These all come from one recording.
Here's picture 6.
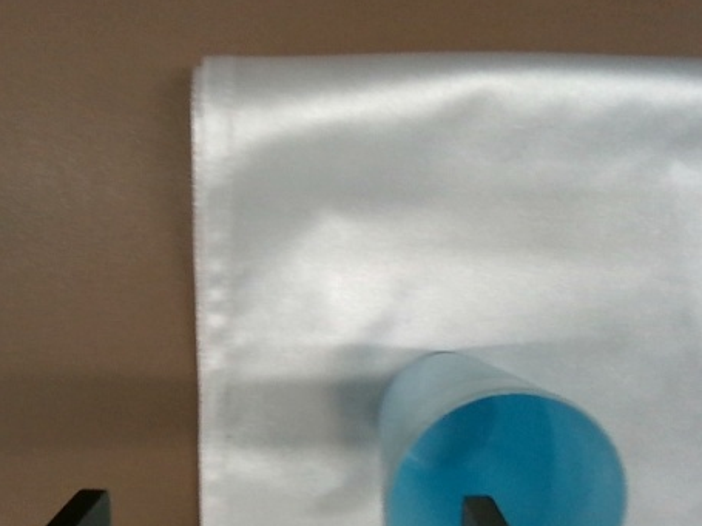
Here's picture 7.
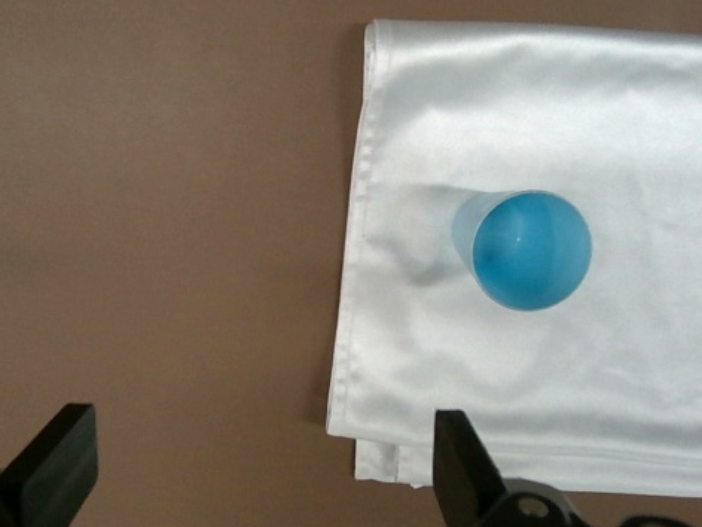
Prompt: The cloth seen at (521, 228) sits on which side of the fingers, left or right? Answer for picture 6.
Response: Right.

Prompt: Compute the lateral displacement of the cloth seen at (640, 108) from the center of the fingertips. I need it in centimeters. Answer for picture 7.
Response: 25.9cm right.

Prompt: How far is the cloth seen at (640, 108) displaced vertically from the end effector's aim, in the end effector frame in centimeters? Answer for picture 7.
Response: 12.0cm up.

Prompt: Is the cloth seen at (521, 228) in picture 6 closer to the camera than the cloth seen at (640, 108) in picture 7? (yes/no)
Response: Yes.

